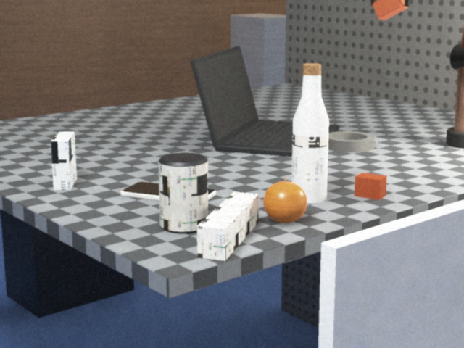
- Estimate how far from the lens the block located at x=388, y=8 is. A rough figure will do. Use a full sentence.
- Relative to the camera, the block located at x=388, y=8 sits at a depth of 154 centimetres.
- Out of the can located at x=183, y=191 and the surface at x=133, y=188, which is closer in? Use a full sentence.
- Of the surface at x=133, y=188 and the can located at x=183, y=191, the one nearer the lens is the can located at x=183, y=191.
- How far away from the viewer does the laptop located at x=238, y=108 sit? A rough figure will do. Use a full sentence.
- Along the camera's viewing axis, the laptop located at x=238, y=108 is 194 centimetres out.
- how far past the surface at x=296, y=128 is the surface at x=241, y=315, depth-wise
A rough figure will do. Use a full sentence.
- Along the depth axis, the surface at x=241, y=315 lies beyond the surface at x=296, y=128 by 152 centimetres.
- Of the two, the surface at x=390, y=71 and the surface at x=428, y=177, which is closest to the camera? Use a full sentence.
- The surface at x=390, y=71 and the surface at x=428, y=177 differ in depth, and the closer of them is the surface at x=428, y=177.
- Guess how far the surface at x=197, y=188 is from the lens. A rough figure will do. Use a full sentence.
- From where the picture was taken, the surface at x=197, y=188 is about 123 centimetres away.
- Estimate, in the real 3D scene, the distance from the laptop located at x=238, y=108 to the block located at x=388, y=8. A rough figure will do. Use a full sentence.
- The Euclidean distance from the laptop located at x=238, y=108 to the block located at x=388, y=8 measures 51 centimetres.
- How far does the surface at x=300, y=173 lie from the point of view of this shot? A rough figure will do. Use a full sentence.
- The picture puts the surface at x=300, y=173 at a depth of 139 centimetres.
